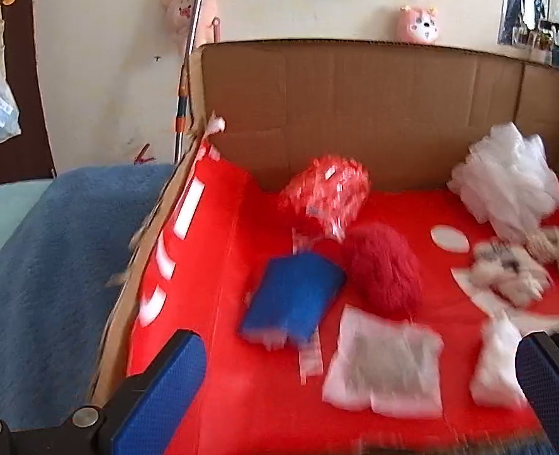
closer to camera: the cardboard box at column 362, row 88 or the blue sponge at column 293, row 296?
The blue sponge

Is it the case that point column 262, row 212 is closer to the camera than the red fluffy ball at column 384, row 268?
No

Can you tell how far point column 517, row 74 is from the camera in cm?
28.1 centimeters

